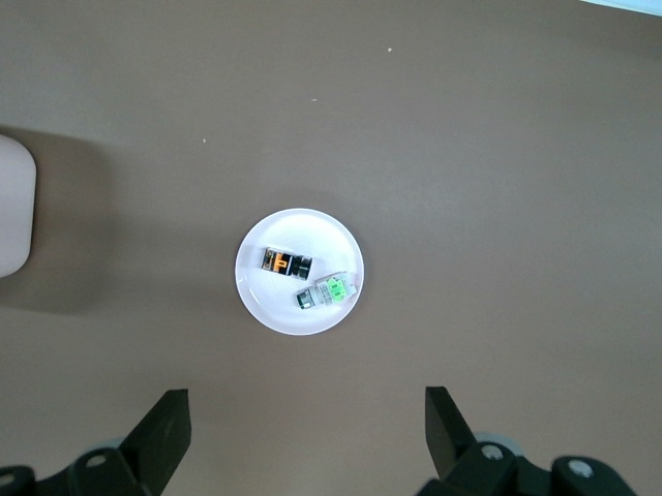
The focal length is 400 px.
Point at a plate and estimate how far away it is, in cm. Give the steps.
Position in the image: (253, 300)
Opposite edges: (254, 317), (345, 226)
Apparent size = sqrt((345 - 254)^2 + (317 - 226)^2) = 129 px
Actual size: about 18.6 cm
Depth = focal length * actual size / apparent size = 400 * 18.6 / 129 = 57.7 cm
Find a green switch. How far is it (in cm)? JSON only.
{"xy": [326, 295], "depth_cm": 57.0}
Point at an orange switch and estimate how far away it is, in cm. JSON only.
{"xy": [287, 264], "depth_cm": 56.7}
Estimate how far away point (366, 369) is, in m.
0.610
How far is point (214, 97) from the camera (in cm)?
56.3
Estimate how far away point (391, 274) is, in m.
0.597
